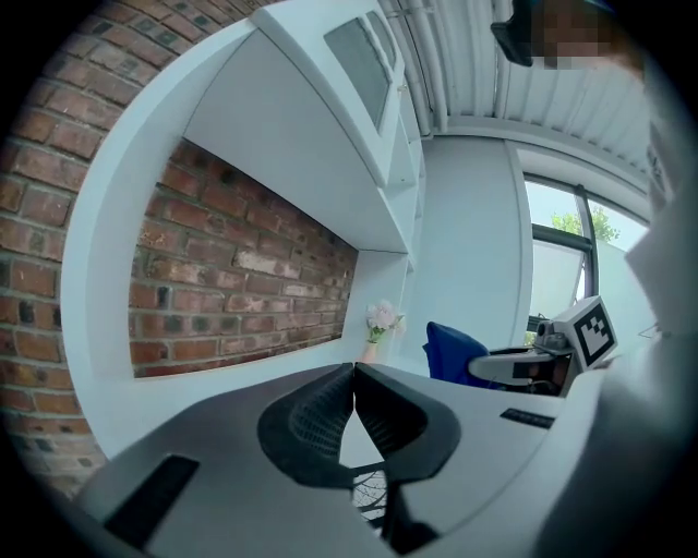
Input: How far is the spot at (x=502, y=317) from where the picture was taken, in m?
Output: It's 0.865 metres away.
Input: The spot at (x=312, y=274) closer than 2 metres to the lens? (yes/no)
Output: yes
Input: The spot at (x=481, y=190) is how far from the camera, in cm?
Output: It's about 101.1 centimetres away.
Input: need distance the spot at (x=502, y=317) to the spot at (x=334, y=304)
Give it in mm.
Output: 1098 millimetres
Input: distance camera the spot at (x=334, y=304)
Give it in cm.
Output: Maybe 80.1 centimetres.
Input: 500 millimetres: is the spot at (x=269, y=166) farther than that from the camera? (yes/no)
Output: no
